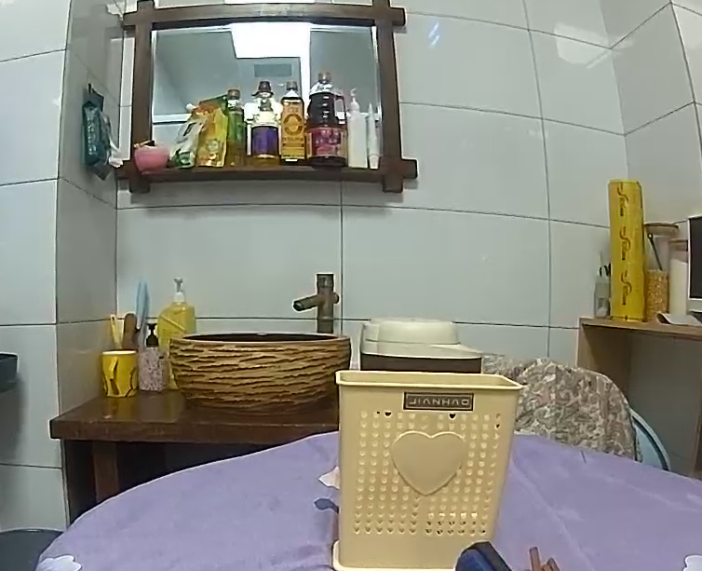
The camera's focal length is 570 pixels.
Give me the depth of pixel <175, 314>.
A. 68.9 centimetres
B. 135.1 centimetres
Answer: B
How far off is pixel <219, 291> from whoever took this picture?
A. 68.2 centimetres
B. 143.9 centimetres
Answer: B
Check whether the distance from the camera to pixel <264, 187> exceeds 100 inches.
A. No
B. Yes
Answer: A
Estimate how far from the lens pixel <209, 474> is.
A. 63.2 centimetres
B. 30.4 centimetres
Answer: A
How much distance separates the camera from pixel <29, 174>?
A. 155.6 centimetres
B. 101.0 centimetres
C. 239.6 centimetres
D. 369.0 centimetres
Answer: B
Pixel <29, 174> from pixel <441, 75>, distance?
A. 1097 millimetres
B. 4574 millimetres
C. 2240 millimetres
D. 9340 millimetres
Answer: A
